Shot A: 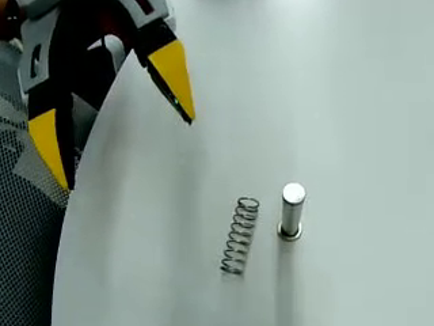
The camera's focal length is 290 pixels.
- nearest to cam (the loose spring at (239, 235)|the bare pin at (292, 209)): The bare pin.
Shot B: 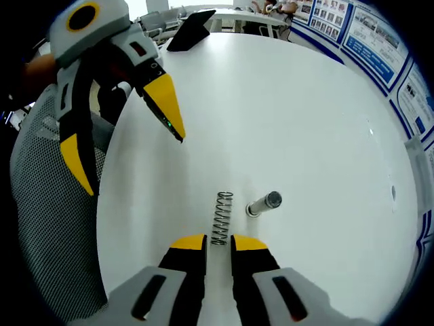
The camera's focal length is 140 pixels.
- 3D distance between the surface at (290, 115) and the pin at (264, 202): 16.6cm.
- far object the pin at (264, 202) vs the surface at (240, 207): The surface at (240, 207).
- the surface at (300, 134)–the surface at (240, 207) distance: 13.4cm.
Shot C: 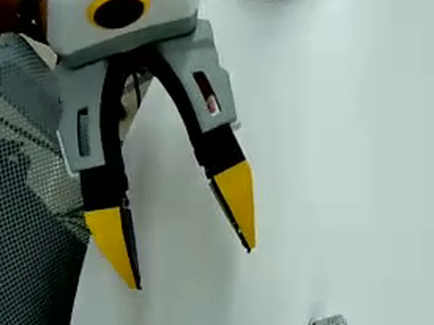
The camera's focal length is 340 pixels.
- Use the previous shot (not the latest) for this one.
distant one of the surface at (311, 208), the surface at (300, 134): The surface at (300, 134).
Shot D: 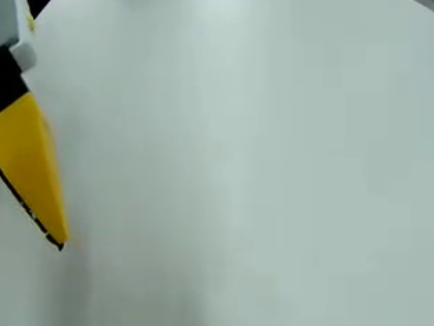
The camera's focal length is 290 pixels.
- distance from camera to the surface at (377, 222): 18.4cm.
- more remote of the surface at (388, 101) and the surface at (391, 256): The surface at (388, 101).
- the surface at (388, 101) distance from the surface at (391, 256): 15.5cm.
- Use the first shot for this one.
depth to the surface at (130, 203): 22.4cm.
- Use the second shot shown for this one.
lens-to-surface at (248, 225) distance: 13.3cm.
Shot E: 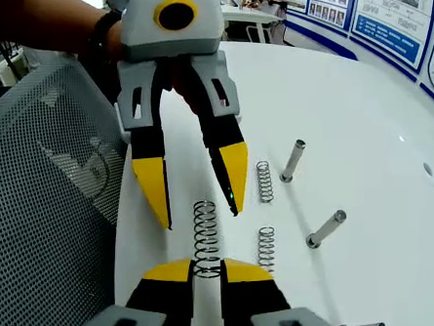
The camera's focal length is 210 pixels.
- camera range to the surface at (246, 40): 213.8cm.
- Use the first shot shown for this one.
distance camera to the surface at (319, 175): 20.2cm.
